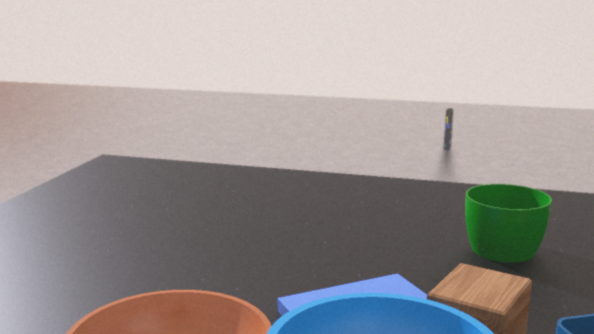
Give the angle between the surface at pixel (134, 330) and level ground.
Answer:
About 43°.
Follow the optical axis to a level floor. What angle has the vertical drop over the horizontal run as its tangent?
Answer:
About 16°.
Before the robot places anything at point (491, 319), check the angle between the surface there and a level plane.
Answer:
About 90°.
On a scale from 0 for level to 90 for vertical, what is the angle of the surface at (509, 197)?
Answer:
About 86°.
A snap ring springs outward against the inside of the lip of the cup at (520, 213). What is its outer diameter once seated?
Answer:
About 5 cm.
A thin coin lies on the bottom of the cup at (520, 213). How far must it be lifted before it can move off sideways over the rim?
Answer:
About 3 cm.
